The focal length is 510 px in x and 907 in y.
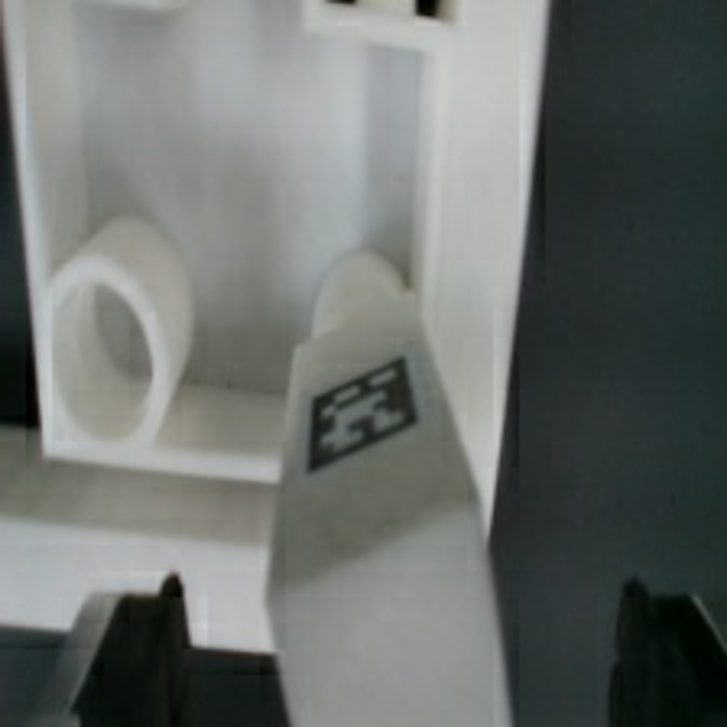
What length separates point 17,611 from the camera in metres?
0.144

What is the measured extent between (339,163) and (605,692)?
152 millimetres

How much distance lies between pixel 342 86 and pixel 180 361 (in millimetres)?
63

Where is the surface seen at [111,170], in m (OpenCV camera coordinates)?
(-0.072, -0.030, 0.145)

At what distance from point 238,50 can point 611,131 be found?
0.357 ft

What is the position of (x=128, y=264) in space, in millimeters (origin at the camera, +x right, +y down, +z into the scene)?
(-60, -13, 129)

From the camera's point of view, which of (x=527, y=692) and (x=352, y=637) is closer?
(x=352, y=637)

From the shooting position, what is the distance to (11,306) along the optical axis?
0.153 m

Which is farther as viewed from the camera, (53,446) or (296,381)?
(53,446)

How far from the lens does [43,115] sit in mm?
123

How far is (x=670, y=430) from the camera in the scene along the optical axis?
0.575 ft

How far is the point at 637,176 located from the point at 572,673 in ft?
0.345

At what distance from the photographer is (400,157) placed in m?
0.148

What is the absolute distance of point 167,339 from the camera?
0.433ft

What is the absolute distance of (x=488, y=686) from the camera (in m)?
0.075

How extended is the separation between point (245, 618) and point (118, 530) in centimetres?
3.7

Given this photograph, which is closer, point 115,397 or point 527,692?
point 115,397

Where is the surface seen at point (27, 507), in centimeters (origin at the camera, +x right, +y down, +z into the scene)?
(-9.5, 2.4, 14.3)

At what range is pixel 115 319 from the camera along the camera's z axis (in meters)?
0.154

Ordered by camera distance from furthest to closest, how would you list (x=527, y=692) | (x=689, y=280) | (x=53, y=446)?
(x=527, y=692), (x=689, y=280), (x=53, y=446)

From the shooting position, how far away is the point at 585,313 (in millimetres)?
164

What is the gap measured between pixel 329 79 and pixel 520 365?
0.079 metres

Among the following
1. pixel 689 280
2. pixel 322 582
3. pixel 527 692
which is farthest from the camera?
pixel 527 692
